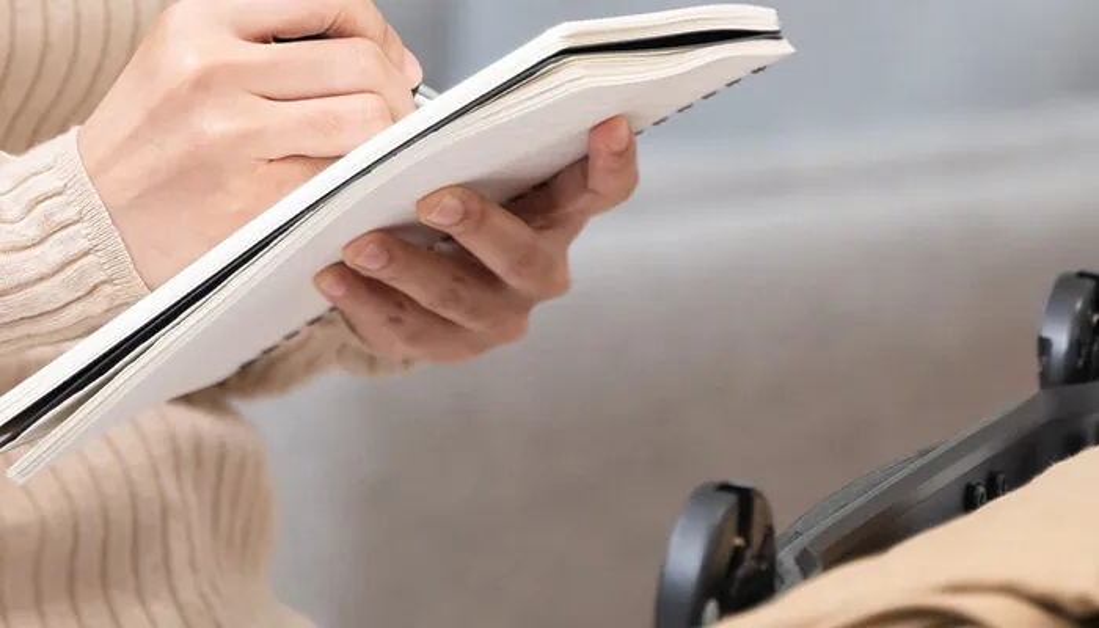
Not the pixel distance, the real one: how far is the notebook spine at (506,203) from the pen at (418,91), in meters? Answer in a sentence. It comes to 0.052 metres.
